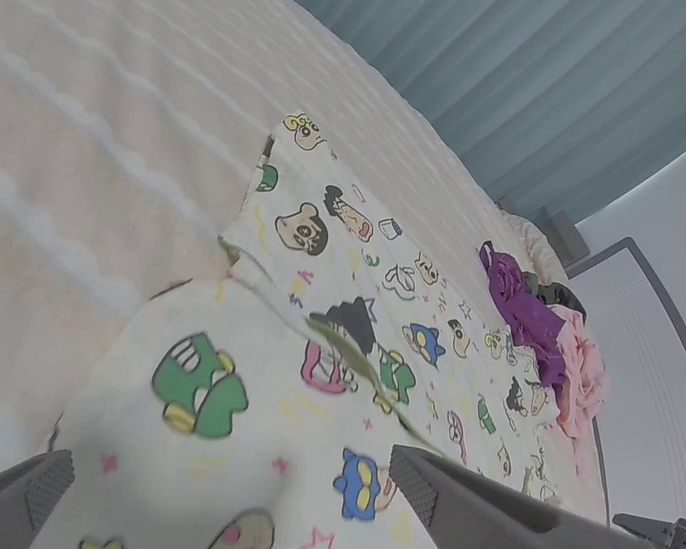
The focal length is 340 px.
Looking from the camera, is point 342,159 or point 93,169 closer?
point 93,169

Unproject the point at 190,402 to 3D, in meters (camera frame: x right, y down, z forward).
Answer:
(-0.062, 0.055, 0.126)

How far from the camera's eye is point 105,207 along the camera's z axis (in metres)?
0.14

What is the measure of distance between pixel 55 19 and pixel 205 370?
1.041 feet

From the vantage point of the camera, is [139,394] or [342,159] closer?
[139,394]

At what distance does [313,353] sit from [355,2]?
4.952ft

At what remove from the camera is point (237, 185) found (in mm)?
232

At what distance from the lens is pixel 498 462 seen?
0.33 meters

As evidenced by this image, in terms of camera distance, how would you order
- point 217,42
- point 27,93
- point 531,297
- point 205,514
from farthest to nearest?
point 531,297
point 217,42
point 27,93
point 205,514

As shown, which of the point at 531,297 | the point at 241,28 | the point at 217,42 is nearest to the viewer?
the point at 217,42

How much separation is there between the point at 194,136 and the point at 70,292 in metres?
0.16

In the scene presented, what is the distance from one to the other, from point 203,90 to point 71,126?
0.493ft

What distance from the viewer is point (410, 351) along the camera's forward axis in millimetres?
283

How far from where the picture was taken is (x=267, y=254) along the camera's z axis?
0.682ft

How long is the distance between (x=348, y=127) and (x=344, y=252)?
29.6 centimetres

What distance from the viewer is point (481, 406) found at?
34.9cm

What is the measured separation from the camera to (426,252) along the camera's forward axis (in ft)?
1.48

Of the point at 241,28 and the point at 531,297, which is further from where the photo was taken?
the point at 531,297

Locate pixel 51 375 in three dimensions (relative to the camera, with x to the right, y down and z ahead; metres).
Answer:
(-0.105, 0.038, 0.091)

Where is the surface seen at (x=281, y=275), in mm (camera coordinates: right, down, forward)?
(-37, 1, 208)

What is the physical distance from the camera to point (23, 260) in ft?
0.33

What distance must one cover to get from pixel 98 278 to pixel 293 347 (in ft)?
0.35

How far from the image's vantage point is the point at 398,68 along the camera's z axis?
4.431ft
